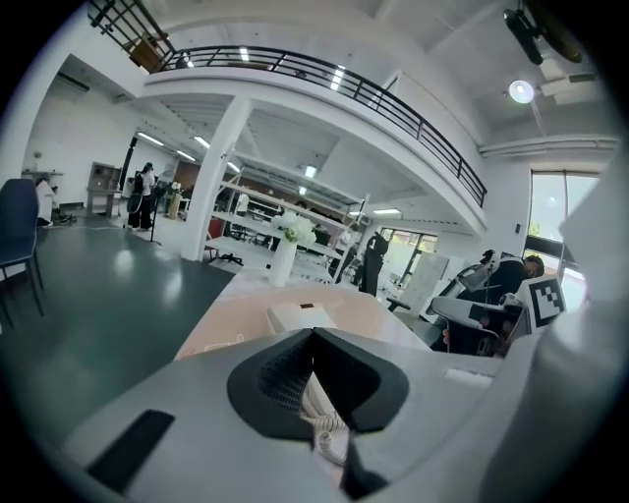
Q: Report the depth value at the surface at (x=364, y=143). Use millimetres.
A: about 1708 mm
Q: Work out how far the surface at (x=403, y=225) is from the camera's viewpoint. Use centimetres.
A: about 461.4 cm
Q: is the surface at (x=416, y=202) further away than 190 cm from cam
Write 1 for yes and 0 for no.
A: 1
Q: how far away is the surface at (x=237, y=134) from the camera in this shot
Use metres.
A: about 1.532 m
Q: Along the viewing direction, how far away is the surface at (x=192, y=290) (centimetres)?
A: about 119.0 cm
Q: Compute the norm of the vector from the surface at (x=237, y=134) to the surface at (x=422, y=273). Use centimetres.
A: about 475.1 cm
